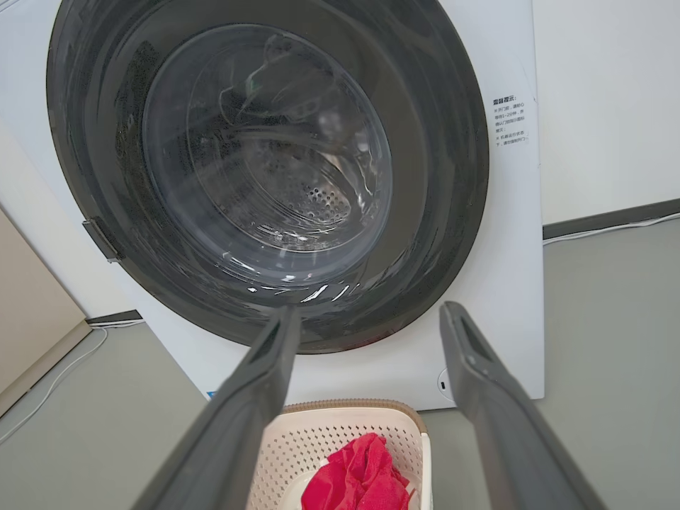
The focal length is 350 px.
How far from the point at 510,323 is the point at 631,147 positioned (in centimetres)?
83.5

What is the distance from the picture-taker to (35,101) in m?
0.449

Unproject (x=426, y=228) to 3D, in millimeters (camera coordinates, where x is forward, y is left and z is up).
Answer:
(394, -99, 30)

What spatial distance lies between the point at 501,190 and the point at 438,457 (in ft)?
1.341

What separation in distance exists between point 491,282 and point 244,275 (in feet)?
1.097

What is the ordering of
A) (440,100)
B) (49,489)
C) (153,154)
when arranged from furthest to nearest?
(49,489), (153,154), (440,100)

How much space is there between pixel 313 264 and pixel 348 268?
0.168ft

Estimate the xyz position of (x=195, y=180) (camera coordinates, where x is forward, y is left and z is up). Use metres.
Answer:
(0.477, 0.188, 0.097)

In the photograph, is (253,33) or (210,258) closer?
(253,33)

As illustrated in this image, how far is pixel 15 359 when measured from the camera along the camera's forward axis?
125.8cm

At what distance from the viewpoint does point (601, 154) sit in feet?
3.107

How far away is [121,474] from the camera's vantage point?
0.683 m

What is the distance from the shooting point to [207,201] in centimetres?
48.7

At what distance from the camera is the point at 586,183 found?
990 mm

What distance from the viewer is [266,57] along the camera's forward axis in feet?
1.220

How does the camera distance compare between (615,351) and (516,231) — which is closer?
(516,231)

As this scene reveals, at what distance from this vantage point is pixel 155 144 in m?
0.453

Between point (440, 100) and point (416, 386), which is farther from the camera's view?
point (416, 386)

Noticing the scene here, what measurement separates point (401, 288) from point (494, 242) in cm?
12.8

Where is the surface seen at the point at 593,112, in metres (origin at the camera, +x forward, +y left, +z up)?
(0.905, -0.682, 0.386)

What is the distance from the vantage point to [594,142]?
36.84 inches

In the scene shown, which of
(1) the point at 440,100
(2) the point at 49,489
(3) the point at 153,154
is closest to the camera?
(1) the point at 440,100

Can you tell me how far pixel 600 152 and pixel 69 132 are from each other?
1.184 m
